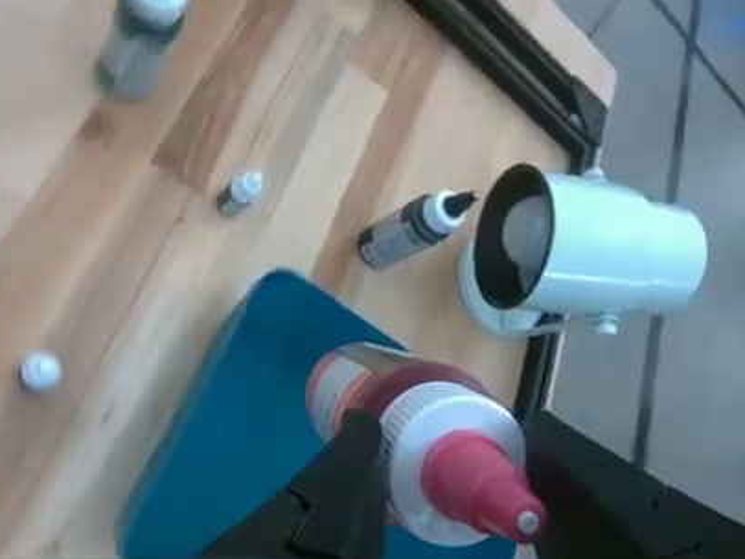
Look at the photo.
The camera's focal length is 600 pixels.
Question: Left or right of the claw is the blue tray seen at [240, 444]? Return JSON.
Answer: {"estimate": "left"}

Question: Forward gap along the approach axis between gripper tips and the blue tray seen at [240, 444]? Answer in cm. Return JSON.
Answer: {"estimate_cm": 24.6}

